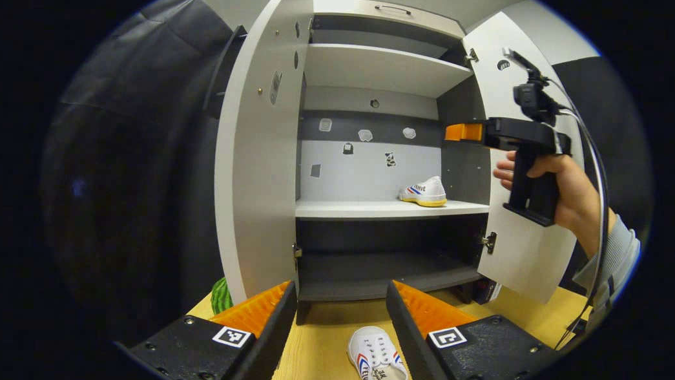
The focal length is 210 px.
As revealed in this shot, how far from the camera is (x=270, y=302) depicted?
4.42 inches

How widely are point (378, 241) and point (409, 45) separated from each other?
2.572ft

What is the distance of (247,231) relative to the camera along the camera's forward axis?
0.150 metres

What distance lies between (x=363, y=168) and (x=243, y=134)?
53.9cm

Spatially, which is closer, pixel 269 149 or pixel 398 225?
pixel 269 149

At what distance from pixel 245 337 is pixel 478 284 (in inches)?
23.45

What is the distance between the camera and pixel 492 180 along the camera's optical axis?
396mm

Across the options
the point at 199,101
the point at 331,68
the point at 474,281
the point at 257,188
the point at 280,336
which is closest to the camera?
the point at 280,336

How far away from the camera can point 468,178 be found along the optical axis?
1.654 feet

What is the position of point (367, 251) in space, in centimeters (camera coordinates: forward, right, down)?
(63.4, 9.7, 22.4)

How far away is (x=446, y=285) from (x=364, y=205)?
296 mm

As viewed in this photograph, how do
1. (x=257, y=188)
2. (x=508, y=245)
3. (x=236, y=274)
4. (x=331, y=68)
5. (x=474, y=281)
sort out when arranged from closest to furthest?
(x=236, y=274), (x=257, y=188), (x=508, y=245), (x=474, y=281), (x=331, y=68)

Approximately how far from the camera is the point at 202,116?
0.664 m

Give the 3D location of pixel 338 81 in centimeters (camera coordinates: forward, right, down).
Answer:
(58.4, 0.0, -40.1)

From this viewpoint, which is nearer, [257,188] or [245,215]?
[245,215]

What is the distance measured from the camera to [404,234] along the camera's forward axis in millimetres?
653

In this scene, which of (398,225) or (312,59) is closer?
(312,59)

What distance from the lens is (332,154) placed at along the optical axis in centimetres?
64.1

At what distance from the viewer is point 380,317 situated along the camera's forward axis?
1.406 feet

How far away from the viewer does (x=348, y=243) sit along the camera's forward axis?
0.644m

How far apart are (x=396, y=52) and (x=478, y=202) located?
504mm

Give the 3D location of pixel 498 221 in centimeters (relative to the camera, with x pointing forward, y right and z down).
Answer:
(36.5, 37.0, 8.1)

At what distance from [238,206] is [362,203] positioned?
412 millimetres
